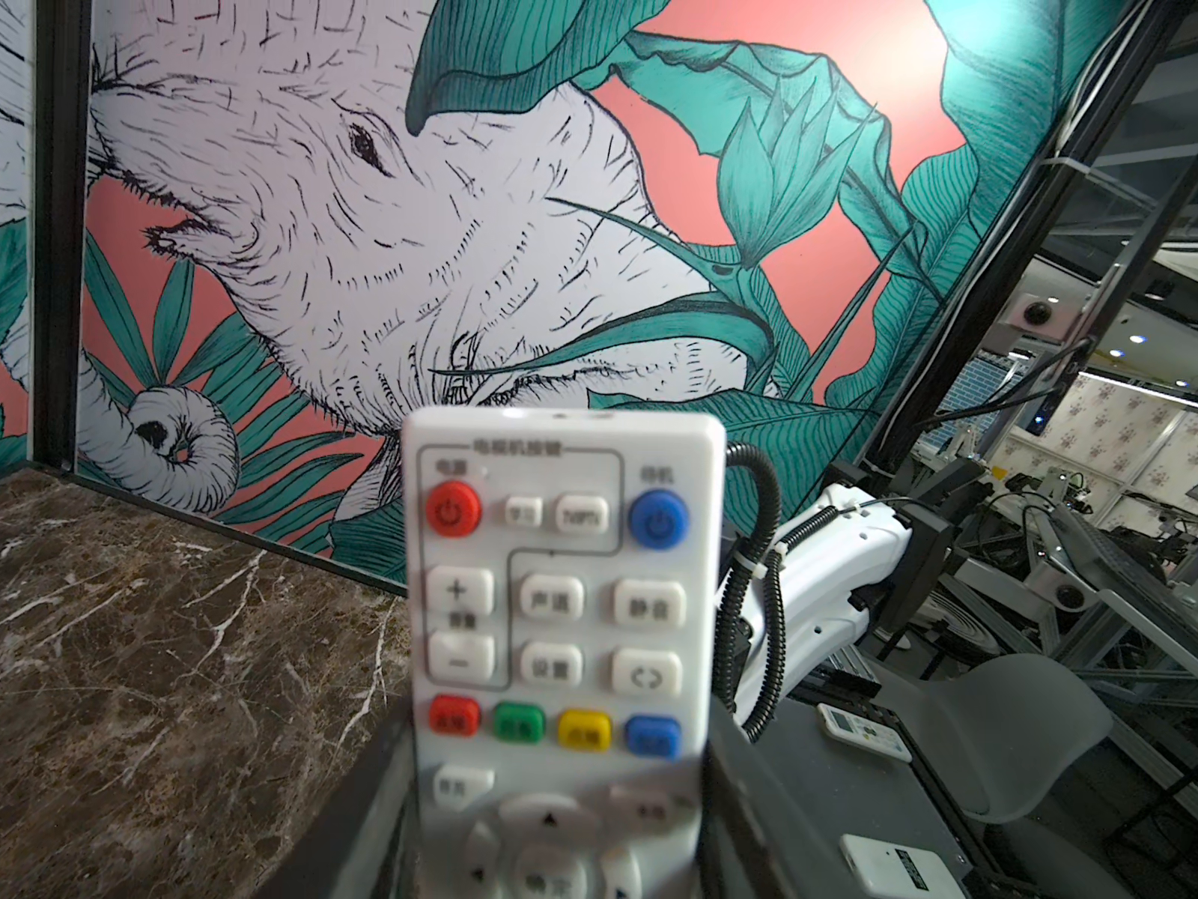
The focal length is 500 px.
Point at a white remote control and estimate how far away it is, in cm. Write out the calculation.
Pixel: (562, 510)
Edges: (412, 652), (710, 652)
Apparent span = 710 − 412 = 298 px
Physical span ≈ 4.8 cm
Distance = focal length × physical span / apparent span = 500 × 4.8 / 298 = 8.1 cm
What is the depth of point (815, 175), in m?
0.548
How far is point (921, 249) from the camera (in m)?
0.574
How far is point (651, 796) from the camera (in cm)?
8.1
